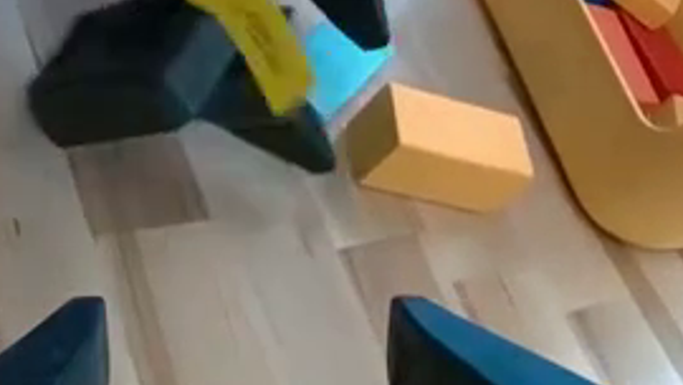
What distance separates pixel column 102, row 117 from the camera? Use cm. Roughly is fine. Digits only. 20
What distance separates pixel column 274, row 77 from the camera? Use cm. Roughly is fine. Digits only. 23
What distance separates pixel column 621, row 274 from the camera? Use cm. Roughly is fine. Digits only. 37
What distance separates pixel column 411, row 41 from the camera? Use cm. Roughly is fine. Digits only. 38
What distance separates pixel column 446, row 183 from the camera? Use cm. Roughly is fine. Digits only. 32
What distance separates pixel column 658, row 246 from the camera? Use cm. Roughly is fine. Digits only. 38
